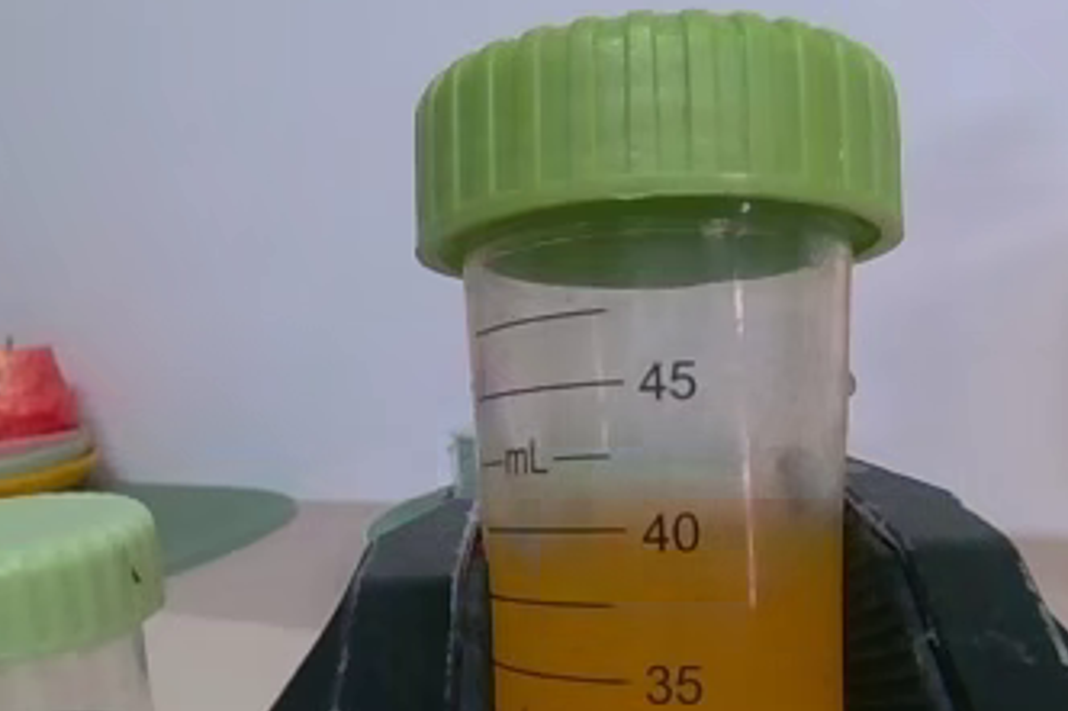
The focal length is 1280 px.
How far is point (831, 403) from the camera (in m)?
0.085
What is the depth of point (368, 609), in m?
0.078
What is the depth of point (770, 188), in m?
0.076
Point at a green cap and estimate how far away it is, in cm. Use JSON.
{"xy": [644, 107], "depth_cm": 7.5}
